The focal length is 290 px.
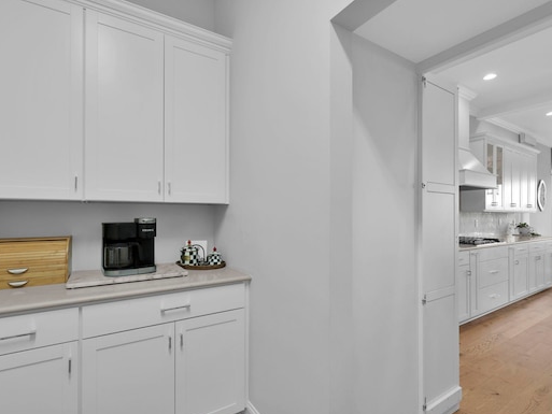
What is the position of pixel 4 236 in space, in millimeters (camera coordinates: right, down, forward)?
(-1603, 172, 1649)

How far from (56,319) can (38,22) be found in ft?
5.03

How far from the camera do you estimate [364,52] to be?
152 cm

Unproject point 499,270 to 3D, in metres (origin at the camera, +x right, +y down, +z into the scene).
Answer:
(2.97, 0.85, 3.89)

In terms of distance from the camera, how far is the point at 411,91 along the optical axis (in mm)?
1750

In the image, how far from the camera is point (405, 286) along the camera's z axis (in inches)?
66.2

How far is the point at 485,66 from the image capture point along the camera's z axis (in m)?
3.16

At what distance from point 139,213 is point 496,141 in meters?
5.05

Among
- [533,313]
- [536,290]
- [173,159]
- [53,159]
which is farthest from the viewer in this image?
[536,290]

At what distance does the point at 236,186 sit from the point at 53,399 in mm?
1469

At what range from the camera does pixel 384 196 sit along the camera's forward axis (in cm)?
159

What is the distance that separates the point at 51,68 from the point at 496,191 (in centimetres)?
551

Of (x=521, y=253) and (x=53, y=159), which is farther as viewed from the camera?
(x=521, y=253)

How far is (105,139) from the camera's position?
167cm

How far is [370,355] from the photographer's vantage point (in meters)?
1.49

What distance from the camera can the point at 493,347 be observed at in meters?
2.91

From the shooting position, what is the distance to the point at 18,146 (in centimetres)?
146

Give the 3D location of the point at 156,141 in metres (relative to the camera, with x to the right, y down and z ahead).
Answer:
(-0.77, -0.42, 1.84)

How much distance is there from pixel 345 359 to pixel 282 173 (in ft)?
3.08

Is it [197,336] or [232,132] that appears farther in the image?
[232,132]

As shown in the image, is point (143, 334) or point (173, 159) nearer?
point (143, 334)

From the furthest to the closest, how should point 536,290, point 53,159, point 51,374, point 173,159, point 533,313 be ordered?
point 536,290 > point 533,313 > point 173,159 > point 53,159 > point 51,374

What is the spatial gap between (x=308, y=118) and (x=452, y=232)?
134 cm
